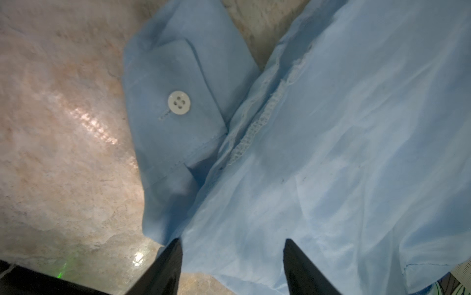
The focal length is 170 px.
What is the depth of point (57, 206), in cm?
10.3
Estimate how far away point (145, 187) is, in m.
0.108
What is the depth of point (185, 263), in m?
0.122
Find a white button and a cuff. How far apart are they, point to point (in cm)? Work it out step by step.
White button: at (179, 102), depth ≈ 9.9 cm
Cuff: at (173, 84), depth ≈ 9.5 cm
Offset across the image ≈ 0.9 cm
Depth offset = 9.9 - 9.5 = 0.4 cm
Total distance = √(offset across the image² + depth offset²) = √(0.9² + 0.4²) = 1.0 cm
